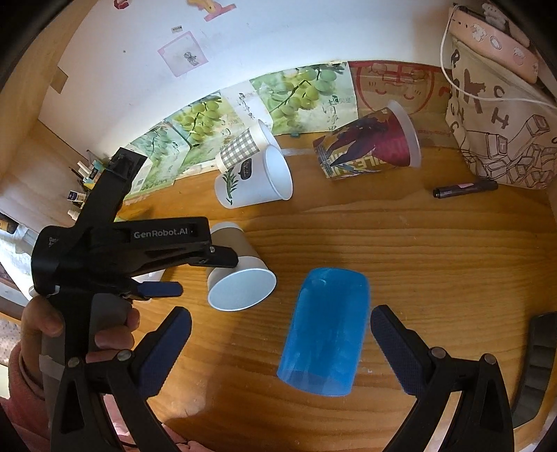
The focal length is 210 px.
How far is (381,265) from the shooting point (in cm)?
20.9

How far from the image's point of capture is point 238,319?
0.242 metres

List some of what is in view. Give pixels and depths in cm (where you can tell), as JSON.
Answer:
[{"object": "blue translucent cup", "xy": [327, 330], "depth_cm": 15.0}, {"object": "tote bag", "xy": [497, 132]}, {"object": "pen", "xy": [463, 190], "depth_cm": 18.7}, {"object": "colourful printed cup", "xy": [365, 143], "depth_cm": 19.8}]

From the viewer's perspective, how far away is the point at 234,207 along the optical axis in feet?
0.920

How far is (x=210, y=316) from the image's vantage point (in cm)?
25.6

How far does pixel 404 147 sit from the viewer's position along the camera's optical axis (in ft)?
0.601

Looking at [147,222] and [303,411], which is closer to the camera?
[147,222]

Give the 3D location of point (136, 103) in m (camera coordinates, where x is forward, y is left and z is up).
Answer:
(0.298, 0.302, 0.296)

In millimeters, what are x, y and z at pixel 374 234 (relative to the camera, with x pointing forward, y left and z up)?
(224, -102, 12)

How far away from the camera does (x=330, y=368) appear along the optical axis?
0.447ft

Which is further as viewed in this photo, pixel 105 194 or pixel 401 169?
pixel 401 169

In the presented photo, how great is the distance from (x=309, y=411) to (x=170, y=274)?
0.278 metres

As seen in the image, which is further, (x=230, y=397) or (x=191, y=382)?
(x=191, y=382)

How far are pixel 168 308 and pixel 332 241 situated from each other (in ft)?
0.837

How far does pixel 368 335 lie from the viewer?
0.188 m

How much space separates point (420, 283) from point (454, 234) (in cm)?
7.4

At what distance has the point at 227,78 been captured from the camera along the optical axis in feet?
0.876

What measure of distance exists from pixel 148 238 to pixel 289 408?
21.2 centimetres
